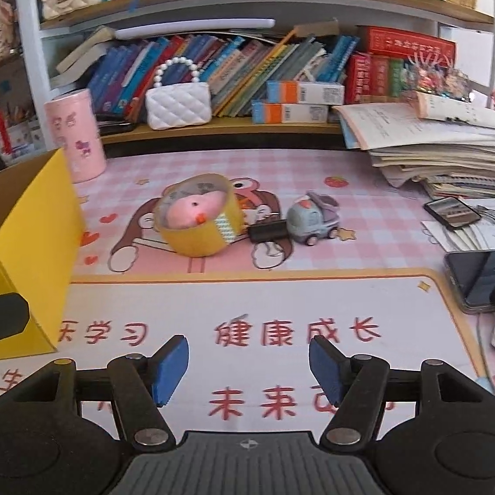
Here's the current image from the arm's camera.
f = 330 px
Which is bigger in real life, the white quilted purse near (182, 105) or the pink plush chick? Answer: the white quilted purse
If the pink plush chick were pushed to the white quilted purse, would it move closer to the viewer or farther from the viewer? Answer: farther
hey, quick one: if someone slid the yellow cardboard box near (21, 217) over to the white quilted purse, would it be getting closer to the camera or farther from it? Answer: farther
one word, left or right: which side of the pink plush chick is the yellow cardboard box near (21, 217) on in the picture? Answer: left
in the photo, does the yellow cardboard box near (21, 217) have to go down or up to get to the white quilted purse? Answer: up
I need the yellow cardboard box near (21, 217) at the white quilted purse. Do I move it left or right in the picture? Answer: right
What vertical direction in the picture is the white quilted purse from the pink plush chick, up or down? Answer: up
